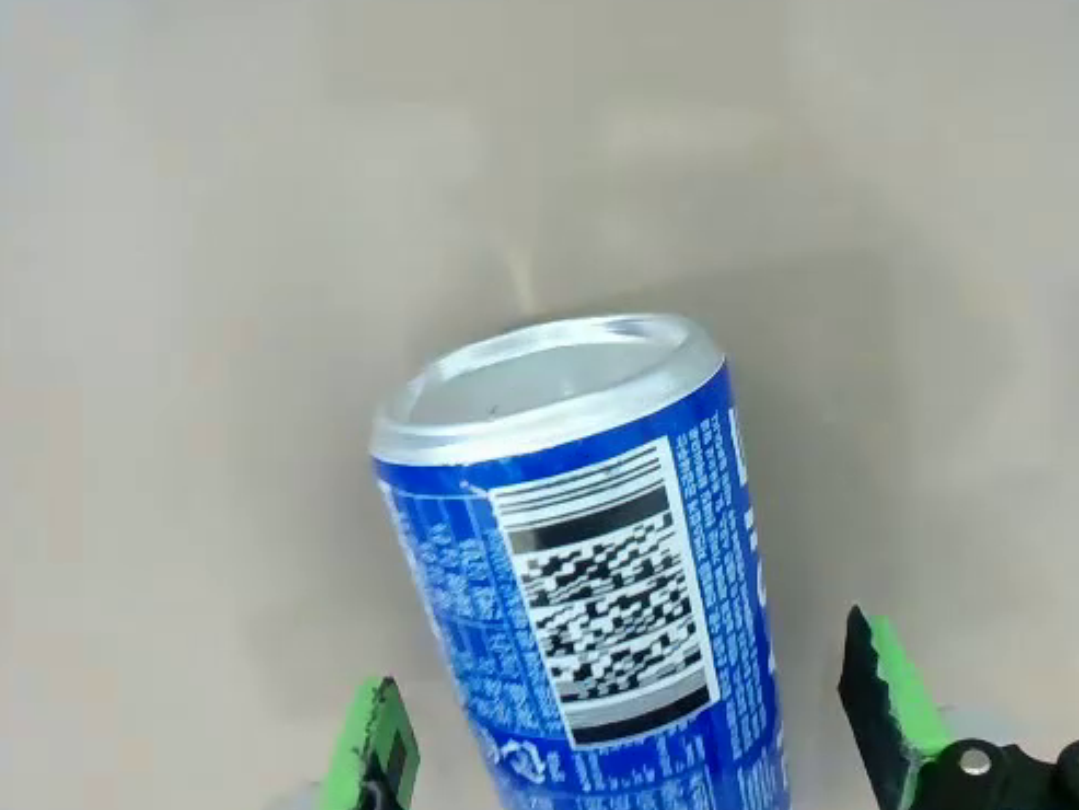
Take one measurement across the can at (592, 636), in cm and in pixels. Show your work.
Physical span ≈ 4.5 cm
Edge pixels: (448, 661), (765, 608)
Apparent span = √((765 − 448)² + (661 − 608)²) = 321 px
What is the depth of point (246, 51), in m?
0.115
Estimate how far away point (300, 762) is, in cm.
16.8
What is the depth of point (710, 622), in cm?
10.2
